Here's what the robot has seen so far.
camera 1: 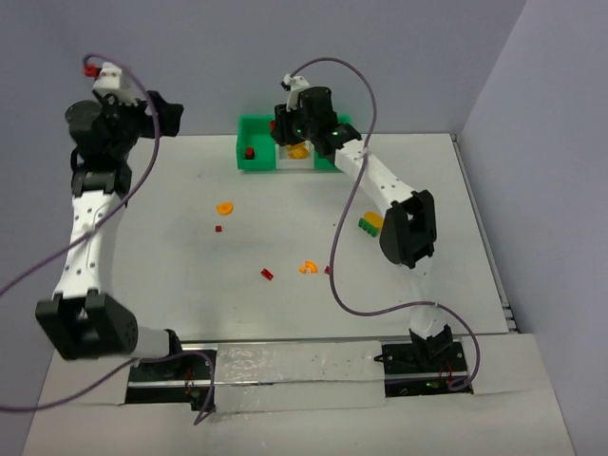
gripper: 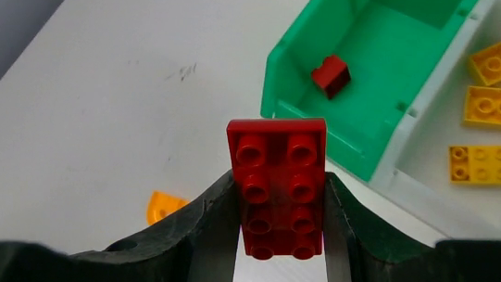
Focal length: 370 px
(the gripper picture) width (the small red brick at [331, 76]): 3 cm.
